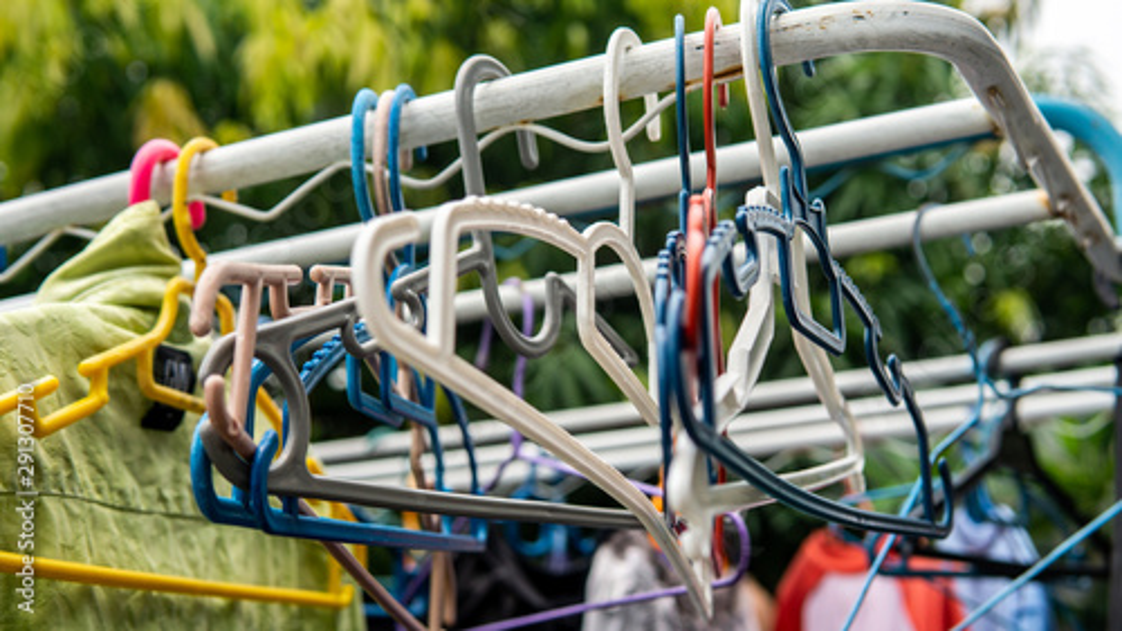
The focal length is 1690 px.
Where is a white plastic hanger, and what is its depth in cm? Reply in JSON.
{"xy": [479, 382], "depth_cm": 109.5}
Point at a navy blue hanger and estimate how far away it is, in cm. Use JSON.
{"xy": [707, 373], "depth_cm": 106.1}
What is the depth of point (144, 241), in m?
1.565
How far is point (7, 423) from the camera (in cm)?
138.4
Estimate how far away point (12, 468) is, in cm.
139.4
